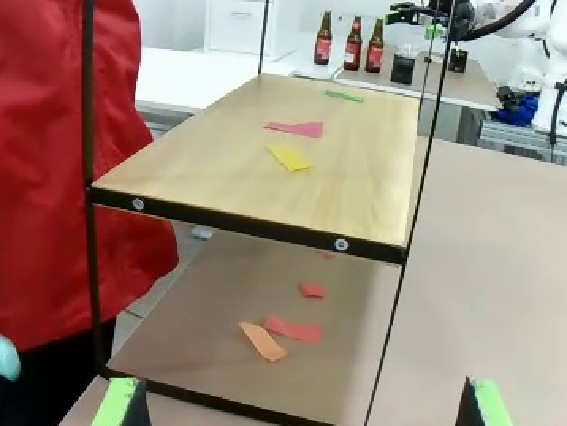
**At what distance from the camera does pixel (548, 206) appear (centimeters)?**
84.0 centimeters.

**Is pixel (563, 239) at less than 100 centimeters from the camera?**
Yes.

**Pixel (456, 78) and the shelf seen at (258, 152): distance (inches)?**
80.1 inches.

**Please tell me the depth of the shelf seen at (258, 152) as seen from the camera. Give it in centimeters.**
43.2 centimeters.

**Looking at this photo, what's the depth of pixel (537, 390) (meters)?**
0.447 meters.

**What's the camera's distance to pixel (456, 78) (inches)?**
89.0 inches.

